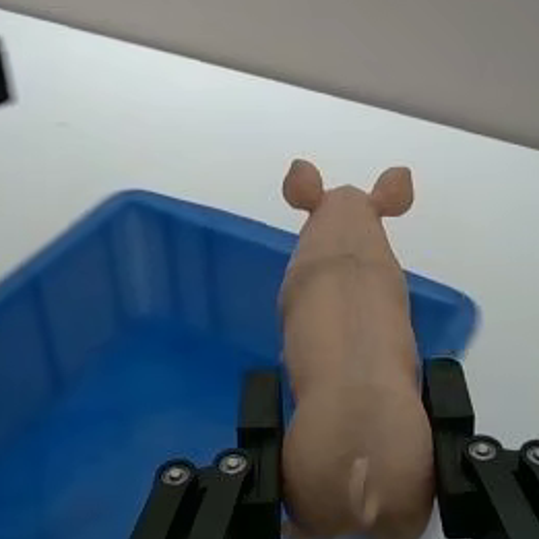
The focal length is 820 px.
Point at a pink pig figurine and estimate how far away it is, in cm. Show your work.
Pixel: (352, 339)
Endpoints: (283, 360), (417, 357)
Size in the image = √((417 − 283)² + (360 − 357)²) = 134 px
Actual size ≈ 2.6 cm
Depth = focal length × actual size ÷ size in the image = 820 × 2.6 ÷ 134 = 15.9 cm
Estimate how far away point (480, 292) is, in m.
0.437
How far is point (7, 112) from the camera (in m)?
0.569
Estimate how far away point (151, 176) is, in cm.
51.5
